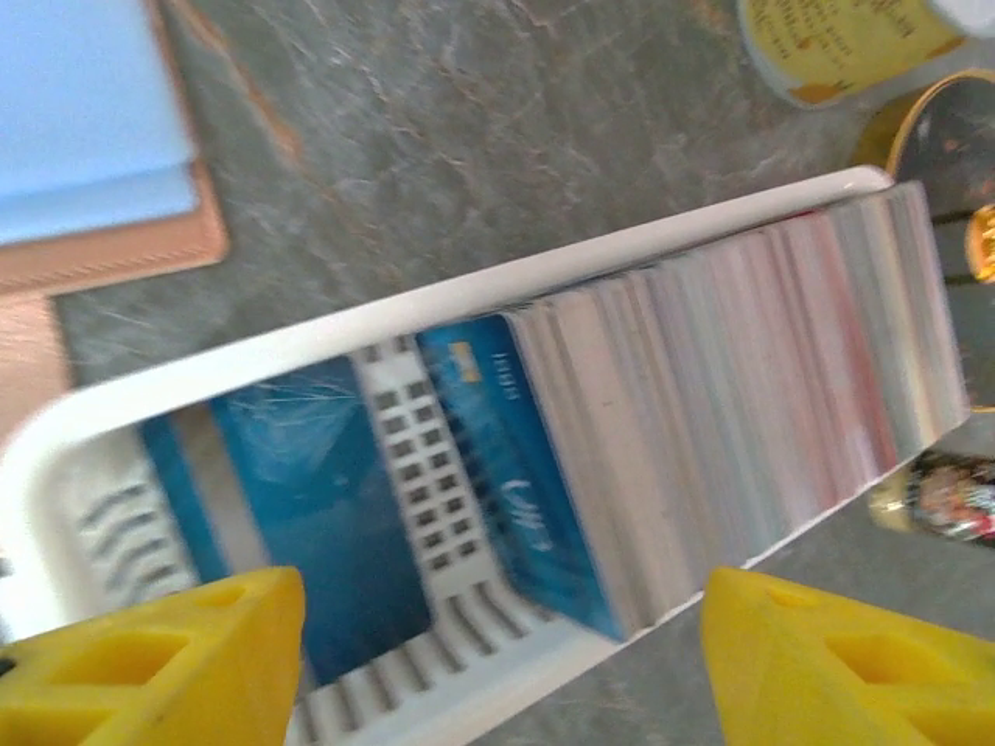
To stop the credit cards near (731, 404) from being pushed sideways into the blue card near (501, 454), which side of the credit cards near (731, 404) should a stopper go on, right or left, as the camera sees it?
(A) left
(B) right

A

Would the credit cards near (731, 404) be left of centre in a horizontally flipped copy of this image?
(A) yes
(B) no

A

